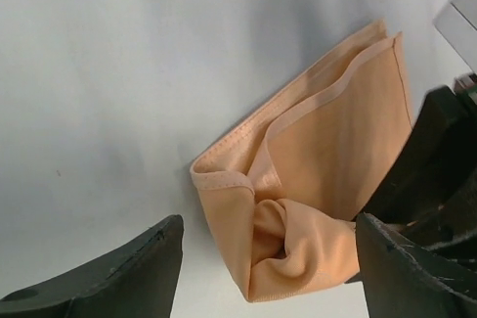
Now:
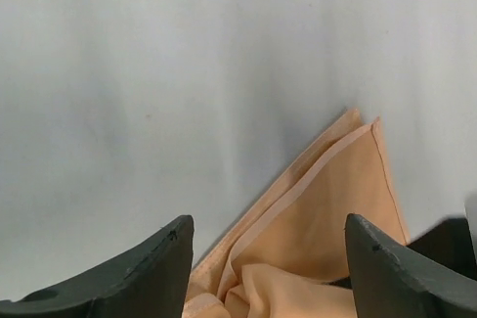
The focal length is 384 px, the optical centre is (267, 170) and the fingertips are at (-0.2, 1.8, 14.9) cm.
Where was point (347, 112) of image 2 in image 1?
[372, 22]
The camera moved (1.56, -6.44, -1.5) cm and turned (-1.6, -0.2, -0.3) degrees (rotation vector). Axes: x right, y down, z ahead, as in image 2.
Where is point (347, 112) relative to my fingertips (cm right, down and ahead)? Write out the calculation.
Match in image 1: (372, 22)
Lens distortion: small
Corrected for the turn = (372, 22) rotated by (1.6, 0.2, 0.3) degrees = (375, 10)
Parallax in y = 10 - 112 = -102 px
Pixels from centre = 10 - 170 = -160 px
Depth = (focal length * move down - pixels from centre * move ahead) / parallax = (384 * (-6.44) - (-160) * (-1.5)) / (-102) = (-2472.96 - 240) / (-102) = -2712.96 / (-102) = 26.6 cm
Right of the camera = (x - centre x) * depth / focal length = (347 - 267) * 26.6 / 384 = 5.5 cm
Down from the camera = (y - centre y) * depth / focal length = (112 - 170) * 26.6 / 384 = -4.0 cm
Offset = (right, down, depth) - fingertips = (5.5, -4.0, 26.6) - (-0.2, 1.8, 14.9) = (5.7, -5.8, 11.7) cm
Between the fingers? no
